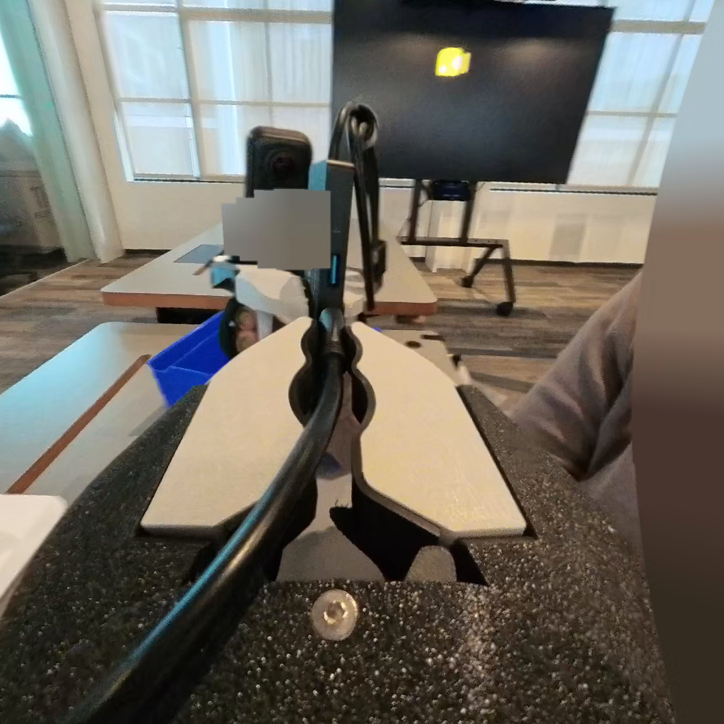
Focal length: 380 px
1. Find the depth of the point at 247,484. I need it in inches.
2.7 in
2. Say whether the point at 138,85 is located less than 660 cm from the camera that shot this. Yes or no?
yes
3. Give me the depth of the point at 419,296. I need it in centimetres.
88.8 cm
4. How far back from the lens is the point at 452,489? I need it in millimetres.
71 mm
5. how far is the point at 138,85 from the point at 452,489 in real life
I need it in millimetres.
4746 mm
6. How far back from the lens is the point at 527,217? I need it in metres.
4.103 m
